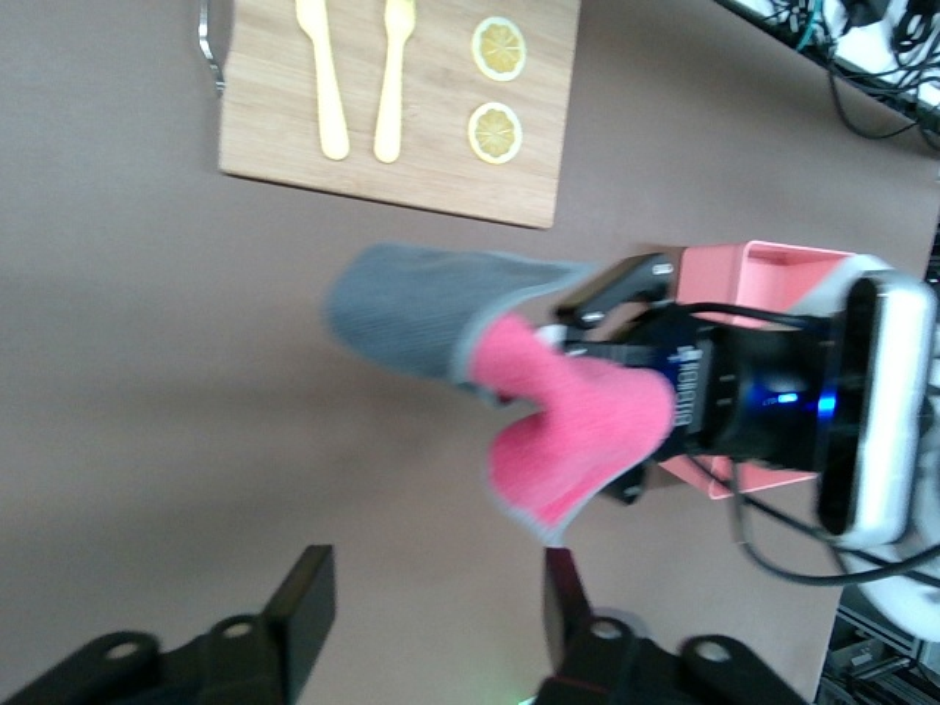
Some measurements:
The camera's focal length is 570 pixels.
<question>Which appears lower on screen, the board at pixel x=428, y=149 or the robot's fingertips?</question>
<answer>the robot's fingertips</answer>
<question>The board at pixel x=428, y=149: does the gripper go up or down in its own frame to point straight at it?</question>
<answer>up</answer>
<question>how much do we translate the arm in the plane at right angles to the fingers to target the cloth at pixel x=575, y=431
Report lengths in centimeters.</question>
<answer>4.9cm to the right, then 3.0cm up</answer>
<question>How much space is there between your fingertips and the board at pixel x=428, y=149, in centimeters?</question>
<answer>43.0cm</answer>
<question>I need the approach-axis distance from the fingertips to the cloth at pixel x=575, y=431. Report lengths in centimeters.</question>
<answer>5.8cm</answer>
